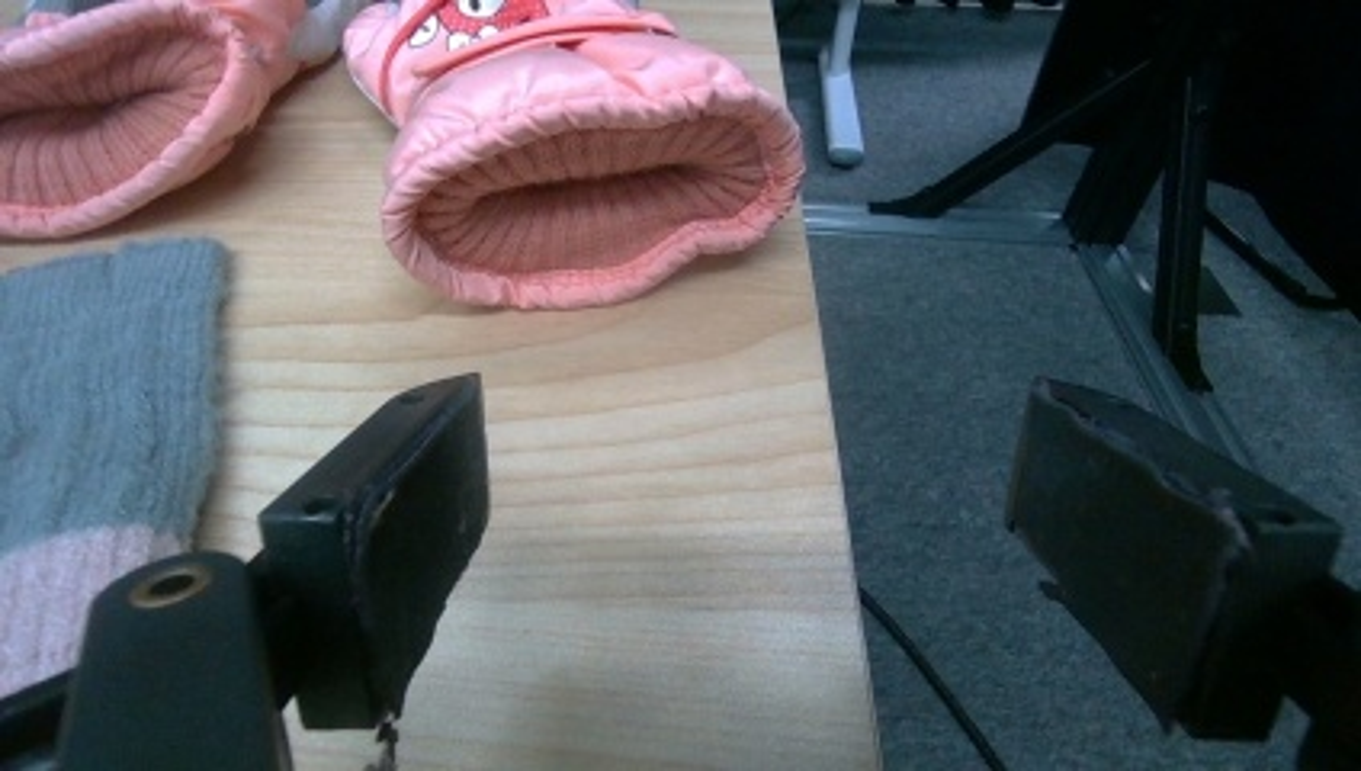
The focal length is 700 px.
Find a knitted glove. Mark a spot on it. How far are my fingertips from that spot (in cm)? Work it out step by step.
Where the fingertips would meet: at (734, 425), depth ≈ 11.2 cm
Knitted glove: at (598, 155), depth ≈ 15.7 cm
Forward = object depth - fingertip depth = 15.7 - 11.2 = 4.5 cm
Right of the fingertips ≈ -2.7 cm
Down from the fingertips ≈ -5.8 cm
Total distance = √(forward² + right² + down²) = √(4.5² + (-2.7)² + (-5.8)²) = 7.8 cm
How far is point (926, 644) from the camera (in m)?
0.75
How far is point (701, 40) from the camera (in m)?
0.30
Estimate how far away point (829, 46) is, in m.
1.62
